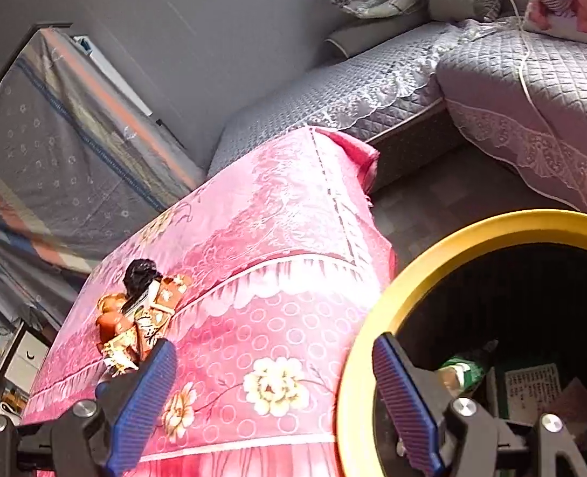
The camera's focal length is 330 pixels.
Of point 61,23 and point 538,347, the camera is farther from point 61,23.
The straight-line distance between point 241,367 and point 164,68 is 2.00 metres.
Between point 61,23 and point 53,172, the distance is 0.89 metres.
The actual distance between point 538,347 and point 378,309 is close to 0.19 metres.
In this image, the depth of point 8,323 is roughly 1.93 metres.
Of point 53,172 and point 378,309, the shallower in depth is point 378,309.
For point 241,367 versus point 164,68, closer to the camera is point 241,367.
